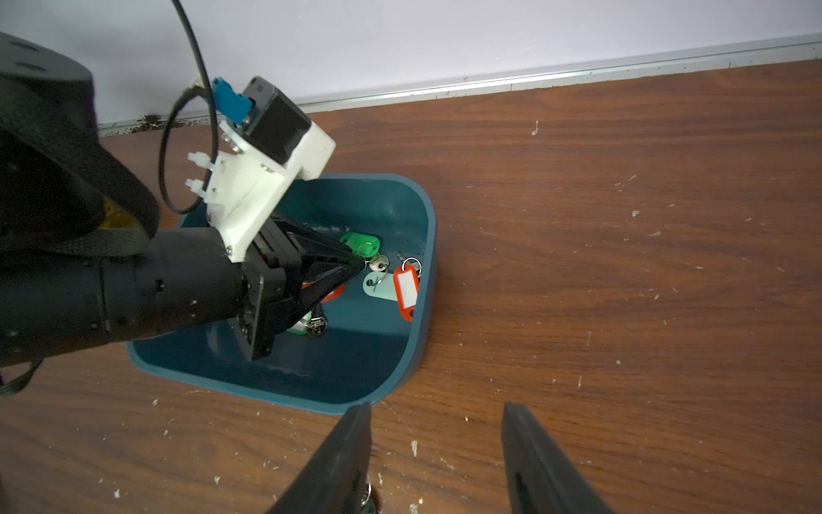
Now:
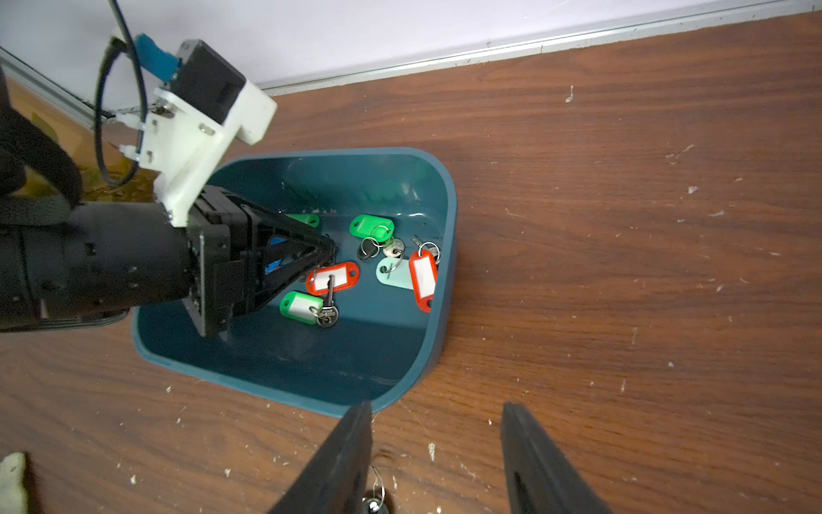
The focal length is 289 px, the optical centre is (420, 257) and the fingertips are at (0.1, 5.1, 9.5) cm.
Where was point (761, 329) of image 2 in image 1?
[689, 330]
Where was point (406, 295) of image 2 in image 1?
[391, 306]
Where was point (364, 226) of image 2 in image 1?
[351, 243]
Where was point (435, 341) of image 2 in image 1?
[416, 347]
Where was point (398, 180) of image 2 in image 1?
[383, 202]
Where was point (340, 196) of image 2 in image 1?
[328, 215]
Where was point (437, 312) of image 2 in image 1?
[418, 321]
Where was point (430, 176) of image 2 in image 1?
[412, 199]
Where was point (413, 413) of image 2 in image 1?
[397, 414]
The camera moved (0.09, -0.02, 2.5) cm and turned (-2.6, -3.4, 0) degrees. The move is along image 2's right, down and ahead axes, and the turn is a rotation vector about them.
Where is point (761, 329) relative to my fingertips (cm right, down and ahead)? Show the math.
In image 1: (689, 330)
Lens distortion: small
Without the rotation = (689, 330) rotated by (2.6, 3.4, 0) degrees = (720, 320)
Parallax in x = 720 - 761 = -41 px
Pixels from centre = 720 - 420 = 300 px
Depth = (focal length * move right - pixels from centre * move ahead) / parallax = (289 * 0.09 - 300 * 2.5) / (-41) = (26.01 - 750) / (-41) = -723.99 / (-41) = 17.7 cm
Right of the camera ~ 21.0 cm
Down from the camera ~ 4.2 cm
From the fingertips = (right, down, depth) - fingertips = (21.0, 4.2, 17.7) - (0.1, 5.1, 9.5) = (20.9, -0.9, 8.2) cm
Is that point where the fingertips would close? no
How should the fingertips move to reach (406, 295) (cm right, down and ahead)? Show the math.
In image 1: (391, 306)
Lens distortion: small
Without the rotation = (391, 306) rotated by (2.6, 3.4, 0) degrees = (408, 292)
Parallax in y = 292 - 295 = -3 px, too small to triangulate
Estimated depth ~ 24.0 cm
Right of the camera ~ -1.2 cm
Down from the camera ~ 3.0 cm
From the fingertips = (right, down, depth) - fingertips = (-1.2, 3.0, 24.0) - (0.1, 5.1, 9.5) = (-1.3, -2.1, 14.5) cm
Is that point where the fingertips would close? no
